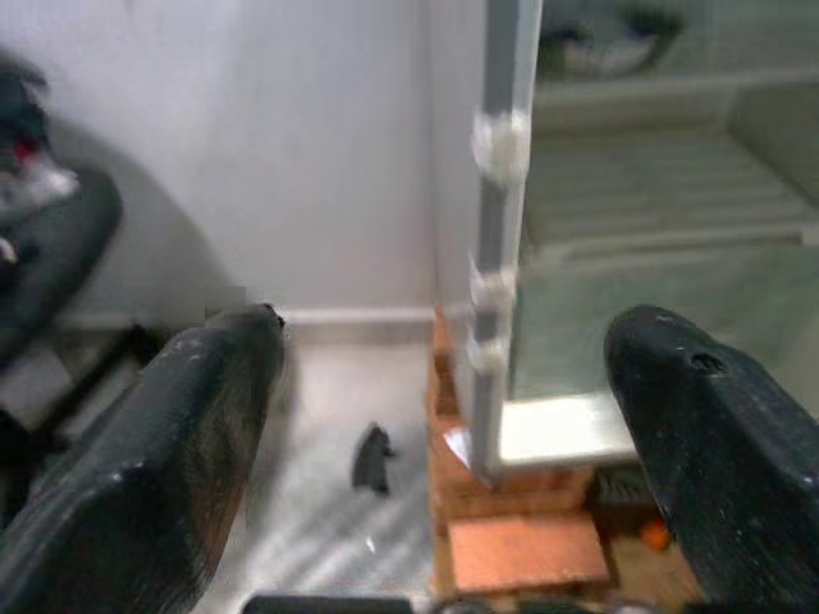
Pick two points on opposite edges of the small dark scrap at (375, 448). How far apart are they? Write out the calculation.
Actual span ≈ 11.3 cm
Endpoints: (369, 488), (379, 425)
Span in pixels = √((379 − 369)² + (488 − 425)²) = 64 px
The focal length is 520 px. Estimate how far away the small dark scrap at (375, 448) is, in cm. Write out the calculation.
Distance from the camera = focal length × actual span / span in pixels = 520 × 11.3 / 64 = 91.8 cm
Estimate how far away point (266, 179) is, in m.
0.852
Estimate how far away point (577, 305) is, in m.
0.550
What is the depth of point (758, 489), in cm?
6.1
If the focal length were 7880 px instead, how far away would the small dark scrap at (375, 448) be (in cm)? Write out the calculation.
Distance from the camera = focal length × actual span / span in pixels = 7880 × 11.3 / 64 = 1391.3 cm
